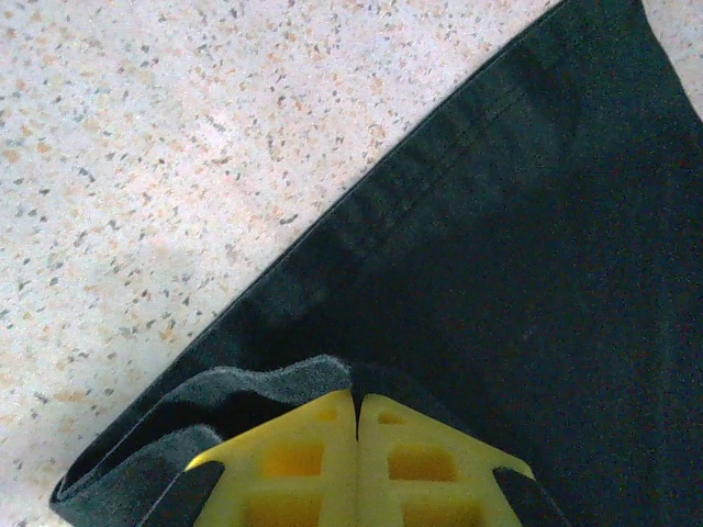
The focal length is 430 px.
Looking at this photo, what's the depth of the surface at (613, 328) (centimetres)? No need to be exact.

24 cm.

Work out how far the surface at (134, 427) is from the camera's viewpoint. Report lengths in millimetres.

133 mm.

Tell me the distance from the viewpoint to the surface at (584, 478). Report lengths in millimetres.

226 mm.

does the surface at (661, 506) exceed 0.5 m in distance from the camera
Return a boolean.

False

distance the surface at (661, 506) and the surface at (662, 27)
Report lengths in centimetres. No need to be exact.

30 cm.

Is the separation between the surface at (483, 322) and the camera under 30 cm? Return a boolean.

True

